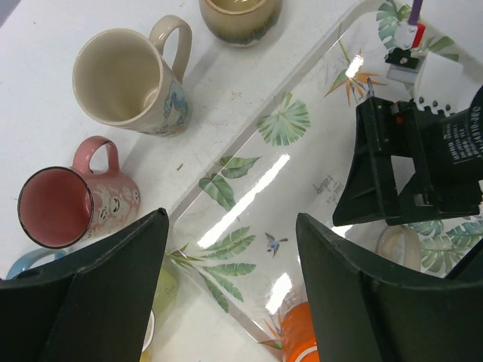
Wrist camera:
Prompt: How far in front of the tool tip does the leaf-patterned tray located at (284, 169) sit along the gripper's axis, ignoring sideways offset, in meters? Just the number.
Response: 0.185

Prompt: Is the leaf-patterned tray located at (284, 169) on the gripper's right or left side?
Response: right

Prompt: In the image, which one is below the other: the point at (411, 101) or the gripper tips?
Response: The gripper tips

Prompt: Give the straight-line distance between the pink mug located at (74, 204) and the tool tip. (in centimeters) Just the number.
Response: 32.4

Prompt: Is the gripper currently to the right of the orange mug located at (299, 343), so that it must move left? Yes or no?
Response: No

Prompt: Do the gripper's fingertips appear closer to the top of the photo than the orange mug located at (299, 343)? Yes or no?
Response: Yes

